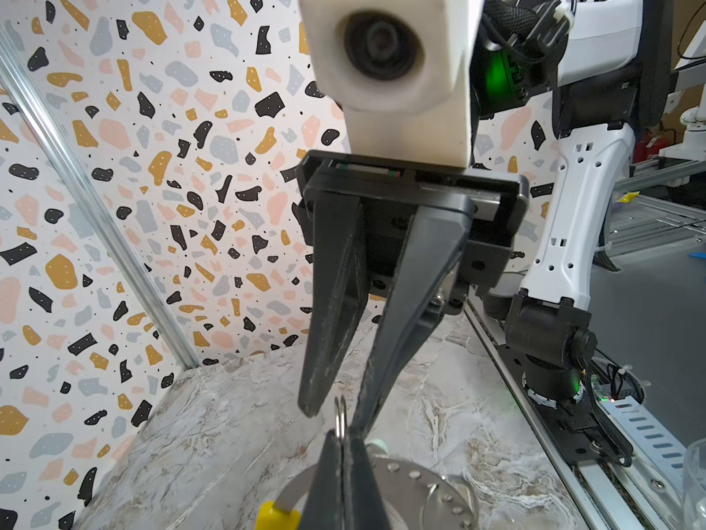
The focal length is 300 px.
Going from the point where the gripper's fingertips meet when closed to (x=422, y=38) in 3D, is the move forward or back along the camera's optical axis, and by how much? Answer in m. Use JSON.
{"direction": "back", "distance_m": 0.028}

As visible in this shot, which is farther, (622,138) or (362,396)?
(622,138)

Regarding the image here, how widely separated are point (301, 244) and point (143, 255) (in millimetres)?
391

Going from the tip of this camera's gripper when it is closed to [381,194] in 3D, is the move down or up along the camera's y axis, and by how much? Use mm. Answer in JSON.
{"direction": "up", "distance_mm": 81}

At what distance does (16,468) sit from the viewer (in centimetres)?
41.5

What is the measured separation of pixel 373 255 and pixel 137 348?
0.758 meters

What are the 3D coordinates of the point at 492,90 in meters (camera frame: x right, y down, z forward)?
(0.088, -0.103, 0.199)

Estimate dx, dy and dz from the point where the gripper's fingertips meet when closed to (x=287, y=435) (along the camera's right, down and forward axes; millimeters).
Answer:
(-106, 215, 393)

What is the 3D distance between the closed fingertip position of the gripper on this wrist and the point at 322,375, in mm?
23

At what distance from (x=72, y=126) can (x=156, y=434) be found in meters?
0.621

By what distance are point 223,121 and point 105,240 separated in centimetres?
38.1

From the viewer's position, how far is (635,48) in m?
0.314

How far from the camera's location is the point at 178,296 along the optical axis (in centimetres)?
74.0

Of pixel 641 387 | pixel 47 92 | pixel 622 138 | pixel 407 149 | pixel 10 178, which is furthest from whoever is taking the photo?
pixel 47 92

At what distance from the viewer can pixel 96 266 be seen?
2.063ft

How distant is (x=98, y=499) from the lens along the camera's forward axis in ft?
1.544

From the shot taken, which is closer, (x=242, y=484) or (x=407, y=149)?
(x=407, y=149)

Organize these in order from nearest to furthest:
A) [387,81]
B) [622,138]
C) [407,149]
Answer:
[387,81] → [407,149] → [622,138]

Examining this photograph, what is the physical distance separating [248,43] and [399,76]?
62.3 cm

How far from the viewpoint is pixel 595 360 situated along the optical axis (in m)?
0.449

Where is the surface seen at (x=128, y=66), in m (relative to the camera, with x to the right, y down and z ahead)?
(-0.434, -0.356, 0.567)

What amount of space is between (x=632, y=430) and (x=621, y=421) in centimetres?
1.3

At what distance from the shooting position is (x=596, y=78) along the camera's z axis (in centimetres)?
34.4

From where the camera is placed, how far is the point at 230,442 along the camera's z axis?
504 millimetres

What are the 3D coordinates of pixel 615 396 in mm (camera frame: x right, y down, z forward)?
(348, 163, 401)

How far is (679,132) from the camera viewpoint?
113.5 centimetres

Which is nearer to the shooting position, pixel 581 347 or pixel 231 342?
pixel 581 347
